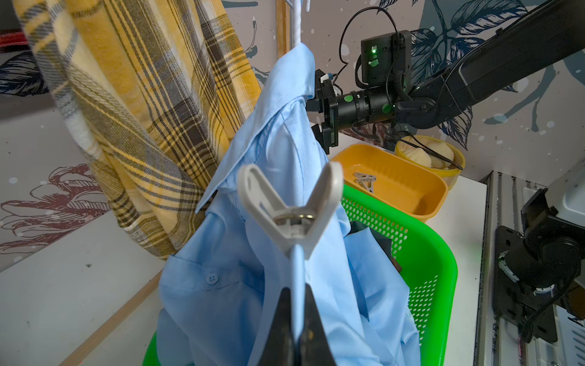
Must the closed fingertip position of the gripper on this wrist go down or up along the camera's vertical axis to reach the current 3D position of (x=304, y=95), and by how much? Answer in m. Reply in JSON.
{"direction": "up", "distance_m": 0.116}

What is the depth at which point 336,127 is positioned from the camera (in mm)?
344

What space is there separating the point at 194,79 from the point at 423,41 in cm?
59.1

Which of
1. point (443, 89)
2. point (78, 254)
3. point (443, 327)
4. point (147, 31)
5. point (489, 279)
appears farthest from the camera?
point (78, 254)

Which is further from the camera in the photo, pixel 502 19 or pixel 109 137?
pixel 502 19

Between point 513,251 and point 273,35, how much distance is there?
864 mm

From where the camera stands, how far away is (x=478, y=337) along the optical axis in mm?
307

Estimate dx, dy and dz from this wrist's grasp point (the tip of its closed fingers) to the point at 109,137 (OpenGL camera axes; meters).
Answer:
(-0.114, 0.075, -0.033)

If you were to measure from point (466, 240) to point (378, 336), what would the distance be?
375 millimetres

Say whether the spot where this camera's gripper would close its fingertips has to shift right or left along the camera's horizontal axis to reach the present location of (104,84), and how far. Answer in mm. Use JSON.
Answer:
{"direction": "left", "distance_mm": 110}

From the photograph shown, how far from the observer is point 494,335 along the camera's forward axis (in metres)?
0.311

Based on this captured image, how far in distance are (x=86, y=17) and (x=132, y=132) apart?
62mm

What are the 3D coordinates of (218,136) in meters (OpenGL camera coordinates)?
(-0.118, 0.064, -0.330)

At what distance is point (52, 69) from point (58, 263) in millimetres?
469

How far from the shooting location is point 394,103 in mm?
313

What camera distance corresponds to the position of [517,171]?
1.823ft

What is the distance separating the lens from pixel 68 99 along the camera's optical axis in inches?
4.58

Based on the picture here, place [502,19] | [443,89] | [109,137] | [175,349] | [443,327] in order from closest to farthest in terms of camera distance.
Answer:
[109,137], [175,349], [443,327], [443,89], [502,19]

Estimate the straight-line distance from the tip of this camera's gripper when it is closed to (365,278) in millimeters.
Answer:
168

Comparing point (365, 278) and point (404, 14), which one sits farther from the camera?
point (404, 14)

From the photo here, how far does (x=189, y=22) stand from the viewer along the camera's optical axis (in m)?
0.269

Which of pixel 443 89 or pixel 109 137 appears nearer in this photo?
pixel 109 137

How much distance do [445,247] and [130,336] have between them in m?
0.482

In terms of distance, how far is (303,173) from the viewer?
145 millimetres

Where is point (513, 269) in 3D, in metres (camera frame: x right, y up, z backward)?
(0.384, -0.146, -0.354)

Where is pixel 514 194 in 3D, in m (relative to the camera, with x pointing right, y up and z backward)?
(0.566, -0.037, -0.519)

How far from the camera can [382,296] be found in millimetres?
208
